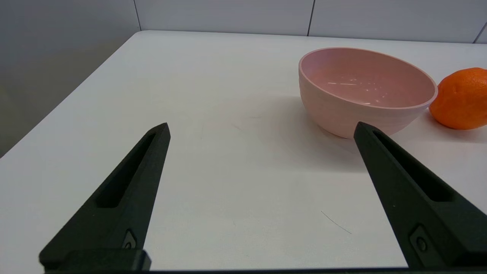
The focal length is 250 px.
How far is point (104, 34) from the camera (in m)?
0.585
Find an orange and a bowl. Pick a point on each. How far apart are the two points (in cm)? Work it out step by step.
Orange: pixel (462, 98), depth ≈ 28.9 cm
Bowl: pixel (365, 91), depth ≈ 33.5 cm
Offset in the image plane ≈ 9.5 cm
Depth offset = 33.5 - 28.9 = 4.6 cm
Total distance = √(offset in the image plane² + depth offset²) = √(9.5² + 4.6²) = 10.6 cm
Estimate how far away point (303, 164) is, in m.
0.269
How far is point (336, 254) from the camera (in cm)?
19.5
